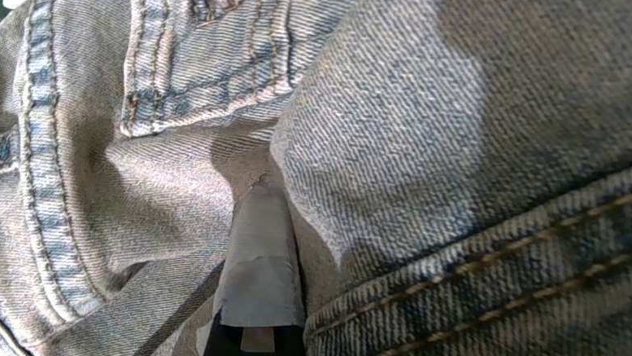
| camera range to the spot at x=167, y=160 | 12.0 cm. |
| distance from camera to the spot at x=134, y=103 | 12.2 cm. |
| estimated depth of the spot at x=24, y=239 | 12.6 cm. |
